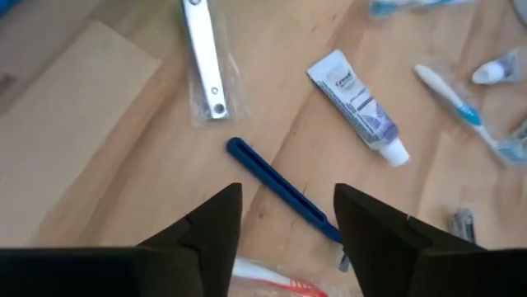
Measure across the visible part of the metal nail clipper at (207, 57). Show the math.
True size ~ 1.3 cm
Edge pixels: (196, 60), (216, 56)
Size in the image = sqrt((216 - 196)**2 + (60 - 56)**2) = 20 px
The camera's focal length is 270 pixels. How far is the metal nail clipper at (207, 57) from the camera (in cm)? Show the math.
Distance = focal length * true size / size in the image = 270 * 1.3 / 20 = 17.6 cm
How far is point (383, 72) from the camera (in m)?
0.233
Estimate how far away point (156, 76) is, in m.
0.160
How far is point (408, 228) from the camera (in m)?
0.066
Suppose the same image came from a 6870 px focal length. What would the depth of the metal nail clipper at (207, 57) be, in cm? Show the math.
Distance = focal length * true size / size in the image = 6870 * 1.3 / 20 = 446.6 cm
